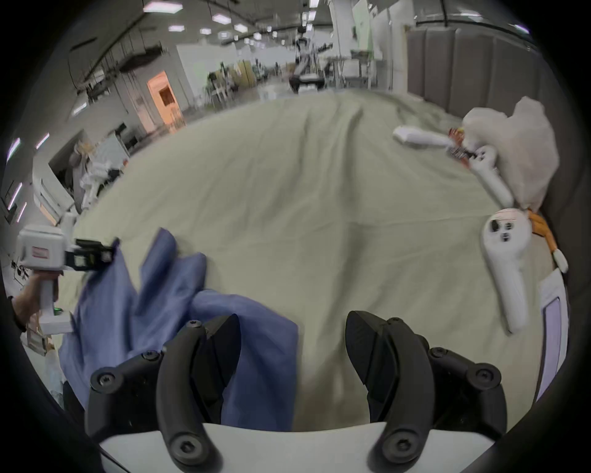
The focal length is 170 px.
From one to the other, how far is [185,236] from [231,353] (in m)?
0.156

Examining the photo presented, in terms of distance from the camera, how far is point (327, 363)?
9.8cm

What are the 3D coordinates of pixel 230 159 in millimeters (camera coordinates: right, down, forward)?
(-119, -141, 284)

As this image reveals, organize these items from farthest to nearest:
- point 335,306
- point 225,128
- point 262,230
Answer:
1. point 225,128
2. point 262,230
3. point 335,306

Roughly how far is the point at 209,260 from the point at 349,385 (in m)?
0.165

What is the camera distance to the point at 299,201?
0.623 ft

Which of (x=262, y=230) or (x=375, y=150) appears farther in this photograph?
(x=375, y=150)

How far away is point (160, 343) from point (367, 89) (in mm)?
933

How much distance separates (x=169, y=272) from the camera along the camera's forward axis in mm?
159

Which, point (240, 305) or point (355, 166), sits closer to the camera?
point (240, 305)

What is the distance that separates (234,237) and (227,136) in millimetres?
333

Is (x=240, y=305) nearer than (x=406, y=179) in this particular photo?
Yes

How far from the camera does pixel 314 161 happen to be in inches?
9.17

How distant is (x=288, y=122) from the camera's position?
13.93 inches

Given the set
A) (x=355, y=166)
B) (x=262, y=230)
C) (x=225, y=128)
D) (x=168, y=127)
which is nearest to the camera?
(x=262, y=230)

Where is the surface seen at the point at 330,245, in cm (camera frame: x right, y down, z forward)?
(3.1, 0.7, 15.2)

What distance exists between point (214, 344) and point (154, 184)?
410mm

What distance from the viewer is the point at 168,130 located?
3470mm

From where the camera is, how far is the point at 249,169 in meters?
0.249

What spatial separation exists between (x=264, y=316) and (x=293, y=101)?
2.146ft

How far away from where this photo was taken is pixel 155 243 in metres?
0.180

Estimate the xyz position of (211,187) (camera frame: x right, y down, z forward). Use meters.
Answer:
(-0.127, -0.074, 0.238)

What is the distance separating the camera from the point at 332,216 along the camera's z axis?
0.559 ft
